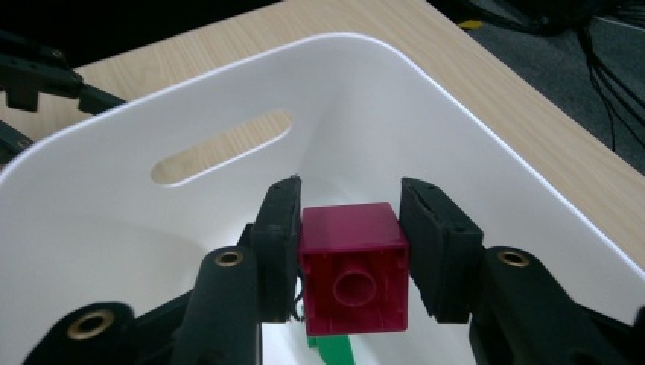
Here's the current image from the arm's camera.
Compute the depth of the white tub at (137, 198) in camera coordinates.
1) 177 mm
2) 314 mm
1) 177 mm
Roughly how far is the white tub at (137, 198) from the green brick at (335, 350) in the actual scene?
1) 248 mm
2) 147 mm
2) 147 mm
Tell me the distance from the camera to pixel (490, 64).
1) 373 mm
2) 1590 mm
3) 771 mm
1) 373 mm
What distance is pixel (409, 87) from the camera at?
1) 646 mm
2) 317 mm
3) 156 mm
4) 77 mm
3) 156 mm
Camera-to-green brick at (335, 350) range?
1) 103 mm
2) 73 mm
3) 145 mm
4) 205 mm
4) 205 mm
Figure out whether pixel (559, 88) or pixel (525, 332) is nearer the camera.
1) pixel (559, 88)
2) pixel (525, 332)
2) pixel (525, 332)
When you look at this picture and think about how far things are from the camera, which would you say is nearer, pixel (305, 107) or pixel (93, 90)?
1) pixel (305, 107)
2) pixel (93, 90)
1) pixel (305, 107)
